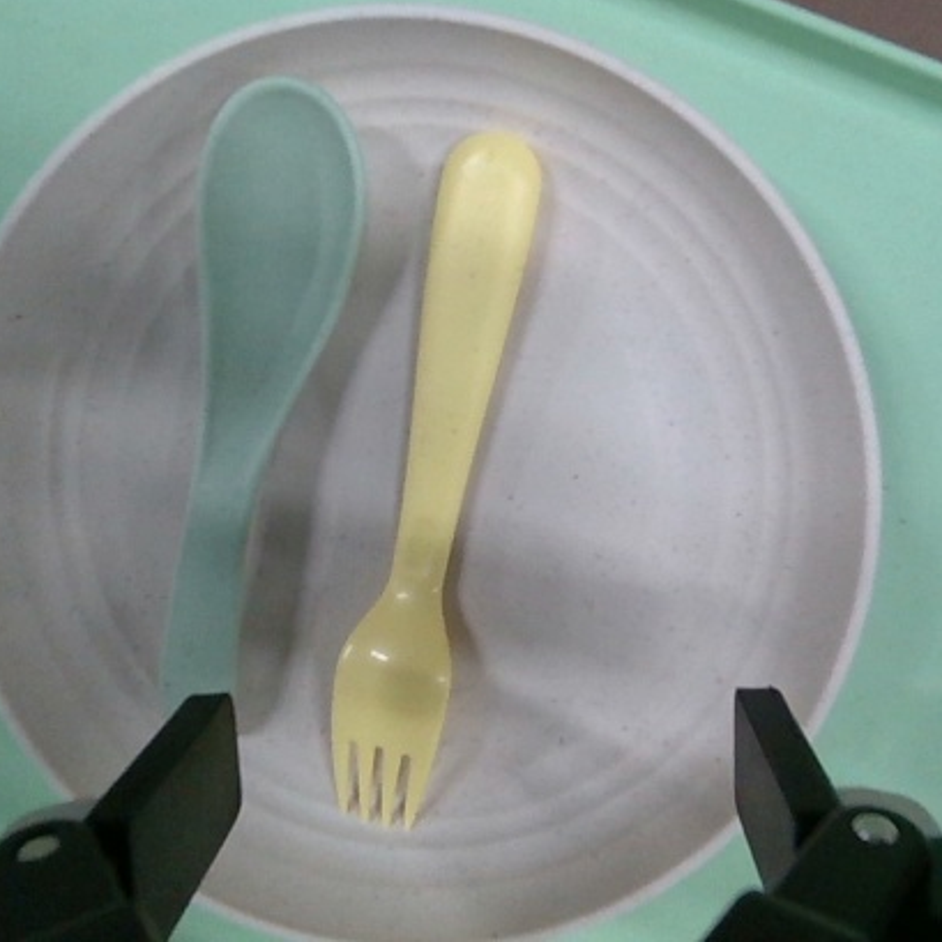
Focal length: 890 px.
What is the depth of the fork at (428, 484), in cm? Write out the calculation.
True span ≈ 16.1 cm
Opposite edges: (367, 818), (493, 131)
Span in pixels = √((493 - 367)² + (818 - 131)²) = 698 px
Depth = focal length · true span / span in pixels = 890 · 16.1 / 698 = 20.5 cm
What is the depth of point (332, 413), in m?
0.204
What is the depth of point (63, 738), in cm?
20.1
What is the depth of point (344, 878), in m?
0.216
